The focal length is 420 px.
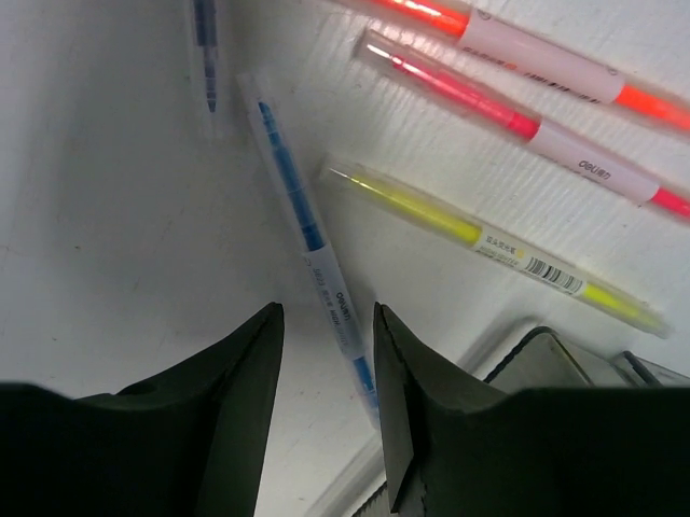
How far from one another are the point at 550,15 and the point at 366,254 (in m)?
0.09

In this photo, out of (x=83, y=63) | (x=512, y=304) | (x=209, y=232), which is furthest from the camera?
(x=512, y=304)

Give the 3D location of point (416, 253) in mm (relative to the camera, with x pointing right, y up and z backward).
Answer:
(24, 4, -145)

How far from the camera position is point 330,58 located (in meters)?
0.11

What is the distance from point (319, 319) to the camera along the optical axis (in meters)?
0.16

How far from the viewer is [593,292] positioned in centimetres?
15.2

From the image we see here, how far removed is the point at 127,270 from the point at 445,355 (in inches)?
4.81

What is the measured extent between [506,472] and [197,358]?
2.87 inches

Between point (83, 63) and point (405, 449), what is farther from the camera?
point (83, 63)

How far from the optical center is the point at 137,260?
137 mm

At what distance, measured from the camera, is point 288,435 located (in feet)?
0.62

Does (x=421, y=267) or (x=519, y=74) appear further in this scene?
(x=421, y=267)

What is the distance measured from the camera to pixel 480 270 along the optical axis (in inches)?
5.94

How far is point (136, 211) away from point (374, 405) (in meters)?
0.12

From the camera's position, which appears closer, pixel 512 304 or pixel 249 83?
pixel 249 83

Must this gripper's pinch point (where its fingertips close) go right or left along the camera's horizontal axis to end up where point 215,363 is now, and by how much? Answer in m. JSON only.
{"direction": "left", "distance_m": 0.021}

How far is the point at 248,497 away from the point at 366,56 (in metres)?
0.11

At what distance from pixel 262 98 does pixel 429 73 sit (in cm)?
4.6

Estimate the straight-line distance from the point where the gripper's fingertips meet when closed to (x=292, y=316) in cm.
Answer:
1.4

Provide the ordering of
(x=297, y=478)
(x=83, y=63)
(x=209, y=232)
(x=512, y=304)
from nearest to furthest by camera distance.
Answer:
(x=83, y=63), (x=209, y=232), (x=512, y=304), (x=297, y=478)

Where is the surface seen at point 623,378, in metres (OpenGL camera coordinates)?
(0.114, -0.046, -0.170)

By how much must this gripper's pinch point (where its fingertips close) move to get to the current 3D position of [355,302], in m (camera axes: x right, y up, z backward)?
(0.010, 0.003, -0.003)

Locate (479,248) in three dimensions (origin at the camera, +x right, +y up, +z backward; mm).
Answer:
(45, 6, -141)

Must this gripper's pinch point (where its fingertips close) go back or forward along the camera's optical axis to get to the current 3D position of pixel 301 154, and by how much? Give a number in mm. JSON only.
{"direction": "back", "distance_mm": 26}

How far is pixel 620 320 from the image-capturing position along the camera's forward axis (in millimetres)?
169

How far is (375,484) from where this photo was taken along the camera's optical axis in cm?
21.2

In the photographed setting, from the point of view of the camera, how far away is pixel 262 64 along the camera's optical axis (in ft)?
0.36
